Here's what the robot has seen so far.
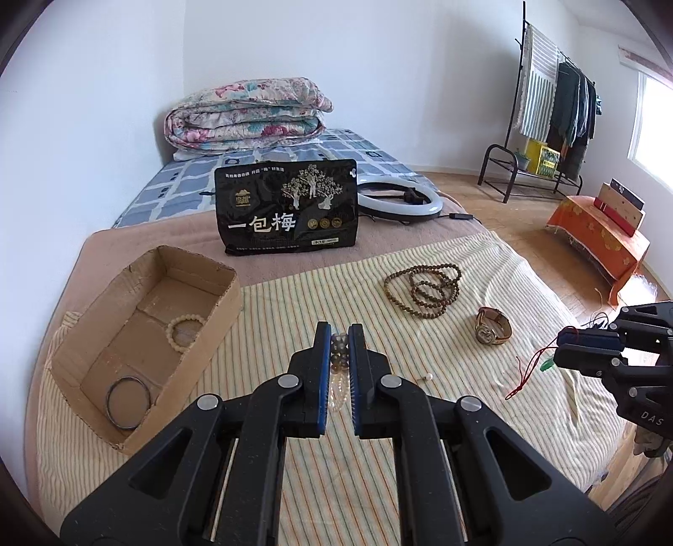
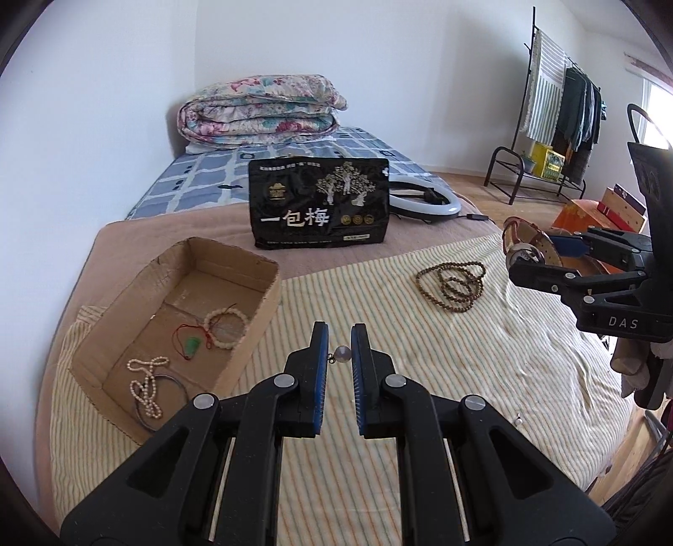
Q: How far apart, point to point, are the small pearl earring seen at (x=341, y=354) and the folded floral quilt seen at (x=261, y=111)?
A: 43.9 in
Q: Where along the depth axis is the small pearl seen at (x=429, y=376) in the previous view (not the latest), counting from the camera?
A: 10.4 in
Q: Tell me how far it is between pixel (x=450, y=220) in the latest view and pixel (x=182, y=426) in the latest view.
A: 24.6 in
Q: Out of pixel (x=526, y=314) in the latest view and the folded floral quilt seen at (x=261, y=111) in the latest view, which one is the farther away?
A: The folded floral quilt seen at (x=261, y=111) in the latest view
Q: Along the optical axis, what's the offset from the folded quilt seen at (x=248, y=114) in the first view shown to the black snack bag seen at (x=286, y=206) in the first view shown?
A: -20.1 in
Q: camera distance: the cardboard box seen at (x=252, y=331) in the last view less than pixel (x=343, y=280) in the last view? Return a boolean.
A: True
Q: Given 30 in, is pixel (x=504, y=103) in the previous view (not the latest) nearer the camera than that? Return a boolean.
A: False
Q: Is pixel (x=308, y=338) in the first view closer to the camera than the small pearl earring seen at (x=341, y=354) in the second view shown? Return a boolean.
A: False
